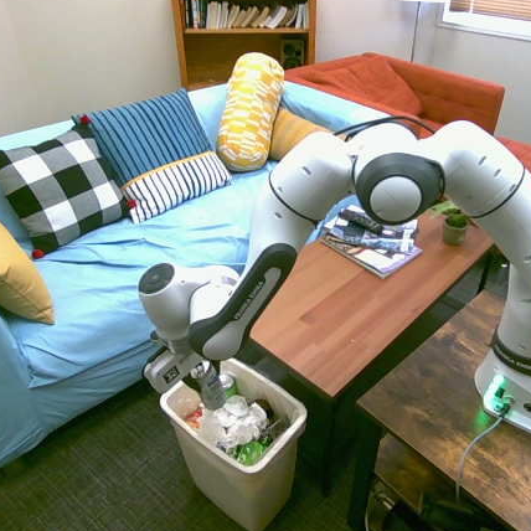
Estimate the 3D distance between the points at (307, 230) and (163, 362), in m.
0.399
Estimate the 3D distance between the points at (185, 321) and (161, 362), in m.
0.109
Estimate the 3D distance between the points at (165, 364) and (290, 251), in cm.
37.0
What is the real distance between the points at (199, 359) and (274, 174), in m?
0.450
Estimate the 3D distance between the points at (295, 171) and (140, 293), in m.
0.349
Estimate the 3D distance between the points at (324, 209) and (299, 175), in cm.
6.9
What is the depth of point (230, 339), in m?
0.813
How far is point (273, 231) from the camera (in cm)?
76.0
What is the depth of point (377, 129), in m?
0.757
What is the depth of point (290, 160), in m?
0.748
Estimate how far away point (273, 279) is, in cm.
78.0
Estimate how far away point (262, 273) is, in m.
0.766
